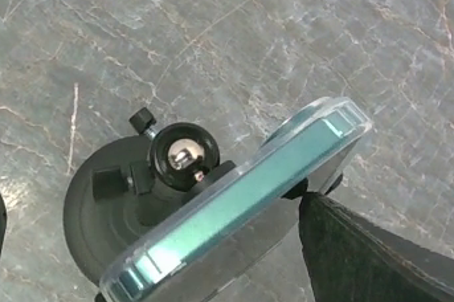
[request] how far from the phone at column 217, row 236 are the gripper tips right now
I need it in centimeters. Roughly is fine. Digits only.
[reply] 2
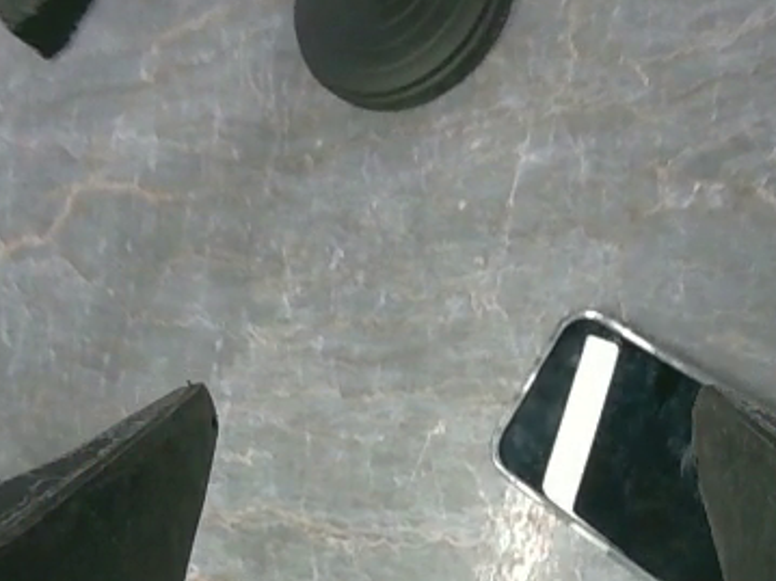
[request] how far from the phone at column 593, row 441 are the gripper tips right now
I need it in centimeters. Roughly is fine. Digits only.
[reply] 18
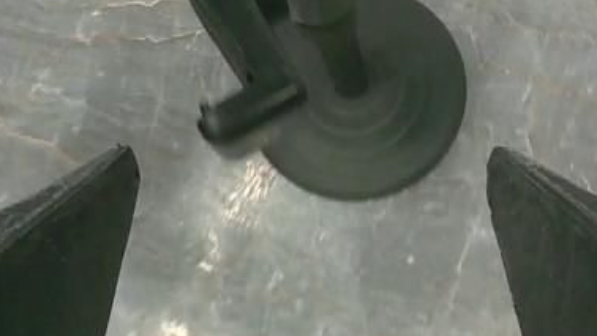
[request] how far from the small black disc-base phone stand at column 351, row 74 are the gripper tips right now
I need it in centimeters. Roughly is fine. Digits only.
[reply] 12
